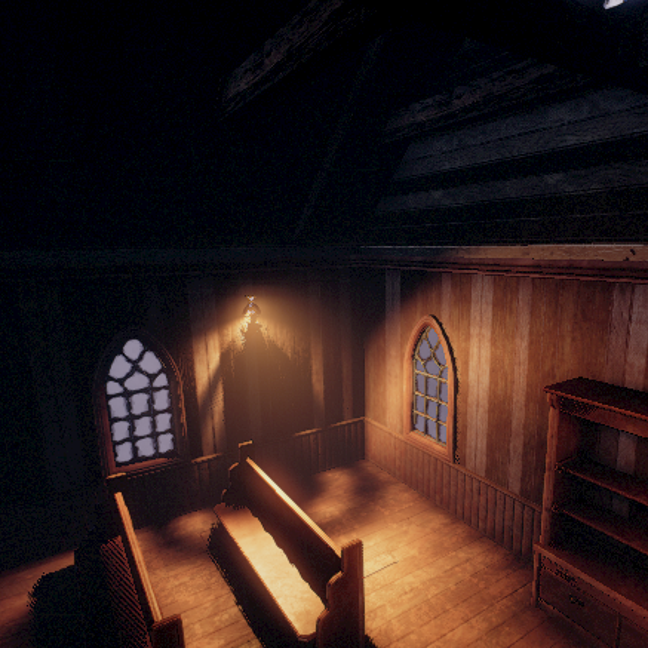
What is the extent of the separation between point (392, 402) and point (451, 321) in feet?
7.23

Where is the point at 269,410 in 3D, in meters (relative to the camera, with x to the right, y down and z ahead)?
(-0.90, 1.48, 8.18)

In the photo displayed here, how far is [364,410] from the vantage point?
9.15 meters

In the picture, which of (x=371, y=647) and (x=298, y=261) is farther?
(x=298, y=261)

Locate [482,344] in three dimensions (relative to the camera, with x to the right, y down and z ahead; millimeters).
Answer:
(2192, 288, 6302)

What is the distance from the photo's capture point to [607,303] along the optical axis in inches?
185

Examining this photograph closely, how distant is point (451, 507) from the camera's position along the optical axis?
7127 mm

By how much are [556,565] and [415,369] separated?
3.56m

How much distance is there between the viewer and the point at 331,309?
8516 mm

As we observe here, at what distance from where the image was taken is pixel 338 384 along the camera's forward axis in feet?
28.9

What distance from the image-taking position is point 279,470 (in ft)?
27.5

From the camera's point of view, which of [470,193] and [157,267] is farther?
[157,267]

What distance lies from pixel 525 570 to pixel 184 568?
4.48m

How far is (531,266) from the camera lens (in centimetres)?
541

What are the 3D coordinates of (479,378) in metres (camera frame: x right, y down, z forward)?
(2.19, 0.77, 6.41)

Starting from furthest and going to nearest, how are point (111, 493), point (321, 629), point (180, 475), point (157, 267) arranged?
point (180, 475) > point (157, 267) > point (111, 493) > point (321, 629)

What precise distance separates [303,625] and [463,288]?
14.9 feet

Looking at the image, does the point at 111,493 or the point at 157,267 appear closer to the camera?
the point at 111,493

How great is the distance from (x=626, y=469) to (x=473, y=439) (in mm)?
2219

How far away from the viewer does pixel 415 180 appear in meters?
7.26

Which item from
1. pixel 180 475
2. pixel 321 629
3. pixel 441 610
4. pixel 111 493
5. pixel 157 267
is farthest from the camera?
pixel 180 475

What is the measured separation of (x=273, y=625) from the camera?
5.24 metres

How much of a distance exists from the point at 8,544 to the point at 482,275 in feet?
23.7
